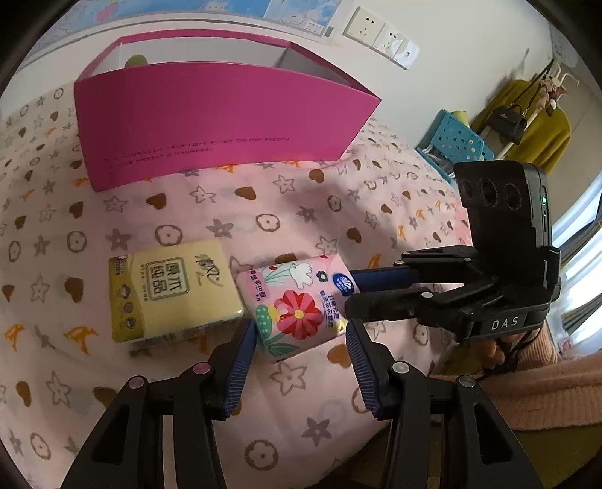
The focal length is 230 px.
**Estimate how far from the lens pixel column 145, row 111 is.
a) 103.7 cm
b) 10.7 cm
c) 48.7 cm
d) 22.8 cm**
b)

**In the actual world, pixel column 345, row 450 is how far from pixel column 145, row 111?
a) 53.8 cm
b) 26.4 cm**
b)

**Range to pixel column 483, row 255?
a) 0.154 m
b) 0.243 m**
a)

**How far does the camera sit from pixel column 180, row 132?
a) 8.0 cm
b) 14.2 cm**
b)

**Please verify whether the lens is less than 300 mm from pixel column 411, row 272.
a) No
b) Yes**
b)

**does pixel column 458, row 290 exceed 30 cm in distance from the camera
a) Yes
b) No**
b)

